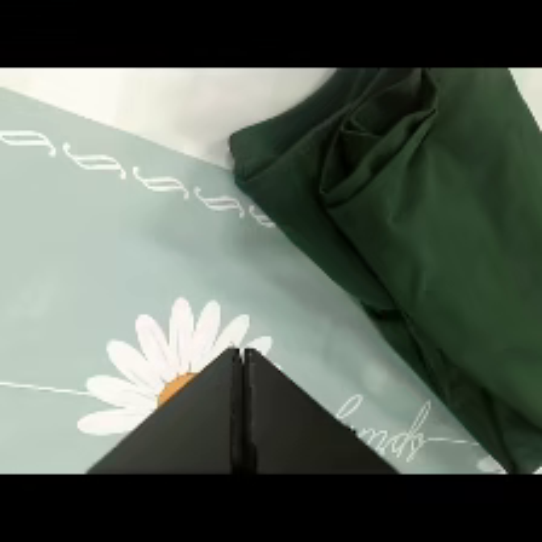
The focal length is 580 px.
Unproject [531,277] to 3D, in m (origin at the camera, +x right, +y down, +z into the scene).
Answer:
(0.177, -0.002, 0.370)

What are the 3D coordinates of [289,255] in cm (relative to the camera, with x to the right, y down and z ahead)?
(2.1, -1.5, 33.6)

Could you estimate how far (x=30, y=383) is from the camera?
276 mm

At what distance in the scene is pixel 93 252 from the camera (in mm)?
283

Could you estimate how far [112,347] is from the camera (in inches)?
11.51

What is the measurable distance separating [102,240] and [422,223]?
0.601ft

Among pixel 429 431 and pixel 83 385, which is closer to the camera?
pixel 83 385

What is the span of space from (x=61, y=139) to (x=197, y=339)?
0.402 feet

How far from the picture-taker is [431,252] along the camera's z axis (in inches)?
13.58

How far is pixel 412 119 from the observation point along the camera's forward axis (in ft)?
1.12

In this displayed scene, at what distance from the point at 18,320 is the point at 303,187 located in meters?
0.17

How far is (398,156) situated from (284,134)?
0.222ft

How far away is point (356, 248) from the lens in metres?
0.35

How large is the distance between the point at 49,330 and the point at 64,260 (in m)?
0.03

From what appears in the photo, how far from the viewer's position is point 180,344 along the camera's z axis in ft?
1.02

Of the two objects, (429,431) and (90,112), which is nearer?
(90,112)

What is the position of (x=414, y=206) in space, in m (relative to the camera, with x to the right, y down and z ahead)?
(0.095, -0.043, 0.342)

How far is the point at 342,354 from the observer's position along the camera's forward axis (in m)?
0.36

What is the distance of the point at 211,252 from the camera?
312mm

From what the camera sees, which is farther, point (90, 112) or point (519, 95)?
point (519, 95)

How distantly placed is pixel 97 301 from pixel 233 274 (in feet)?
0.25
